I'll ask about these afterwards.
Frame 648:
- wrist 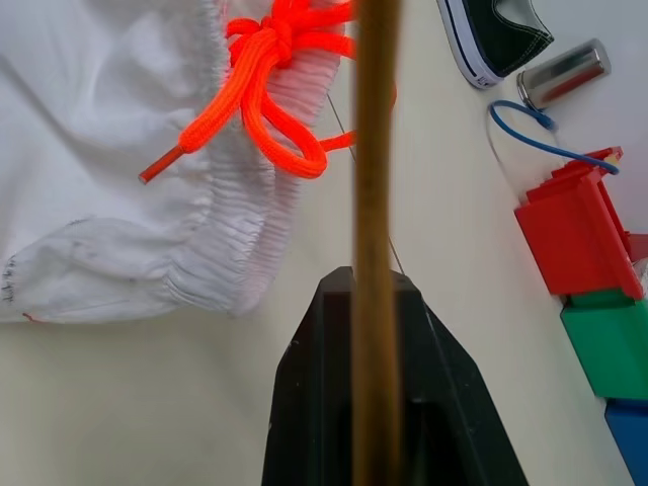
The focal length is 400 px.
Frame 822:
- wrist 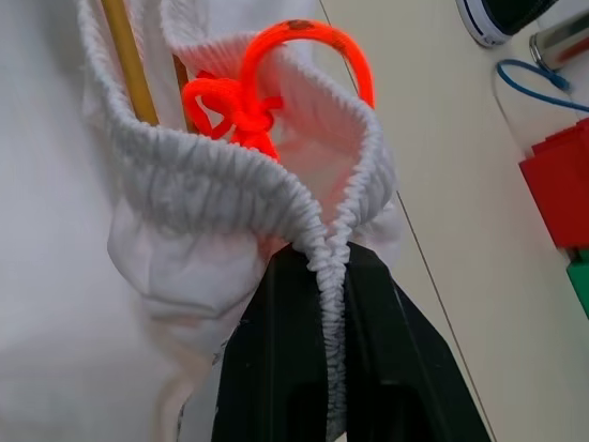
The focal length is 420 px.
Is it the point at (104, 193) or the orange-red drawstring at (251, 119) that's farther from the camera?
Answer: point at (104, 193)
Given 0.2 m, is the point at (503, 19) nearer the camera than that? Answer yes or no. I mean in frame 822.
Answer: No
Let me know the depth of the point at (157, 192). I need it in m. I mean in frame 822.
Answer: 0.08
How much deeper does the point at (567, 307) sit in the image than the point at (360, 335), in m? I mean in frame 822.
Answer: 0.38
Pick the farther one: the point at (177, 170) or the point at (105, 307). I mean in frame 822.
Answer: point at (105, 307)
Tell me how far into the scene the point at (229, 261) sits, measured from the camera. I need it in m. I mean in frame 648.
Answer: 0.10
